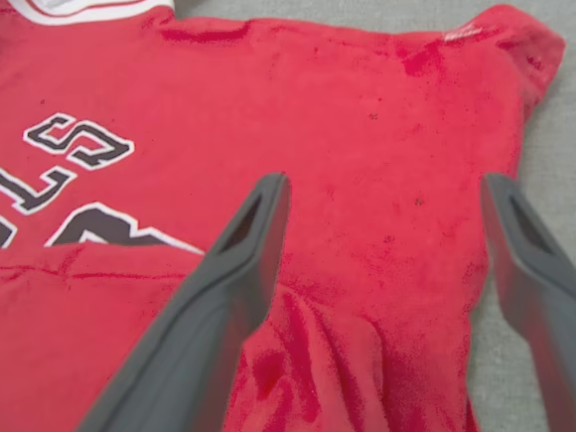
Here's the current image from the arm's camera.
Q1. How far is the rumpled red hem at (353, 394) from me, looking through this camera?
A1. About 148 millimetres

Q2. Not the pixel distance, the real one: how far is the spot at (510, 159) from the rumpled red hem at (353, 394)?
A2. About 101 millimetres

Q3. what is distance of the spot at (432, 353) to the camera
A3. About 154 millimetres

Q4. hey which is further back, the spot at (6, 293) or the spot at (564, 369)
A4. The spot at (6, 293)

Q5. Is it the spot at (443, 60) or the spot at (280, 375) that's farther from the camera?
A5. The spot at (443, 60)

Q6. How much distance separates the camera from the spot at (510, 159)?
A6. About 174 millimetres

